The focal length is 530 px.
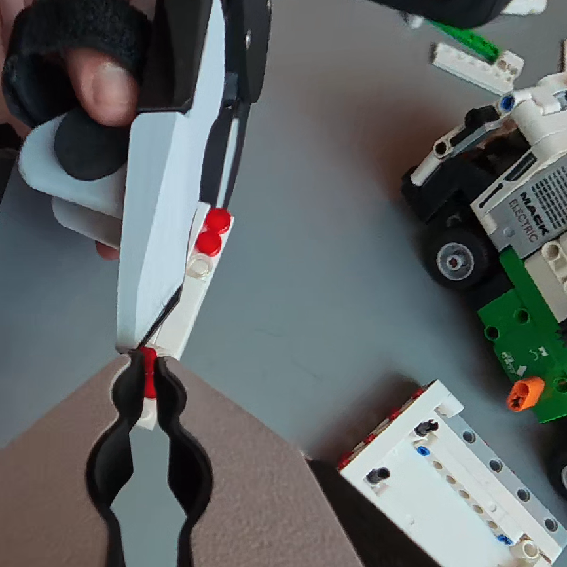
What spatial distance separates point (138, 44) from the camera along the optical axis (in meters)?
0.162

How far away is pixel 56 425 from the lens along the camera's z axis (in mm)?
93

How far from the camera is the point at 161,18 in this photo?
0.160 meters

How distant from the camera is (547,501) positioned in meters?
0.250

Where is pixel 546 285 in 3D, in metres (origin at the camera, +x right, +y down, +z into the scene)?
(0.098, 0.006, 0.244)

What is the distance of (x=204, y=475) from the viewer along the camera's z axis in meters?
0.087

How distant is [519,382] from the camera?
0.814 ft

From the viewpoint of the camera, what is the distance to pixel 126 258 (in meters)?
0.148

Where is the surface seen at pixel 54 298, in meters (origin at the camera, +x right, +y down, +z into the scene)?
(-0.097, 0.005, 0.212)

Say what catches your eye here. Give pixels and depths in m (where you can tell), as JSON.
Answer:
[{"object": "white studded panel", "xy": [459, 495], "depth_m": 0.234}, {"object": "small red stud", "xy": [150, 383]}]

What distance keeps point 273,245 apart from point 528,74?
0.211 meters

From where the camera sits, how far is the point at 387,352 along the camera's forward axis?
10.25 inches
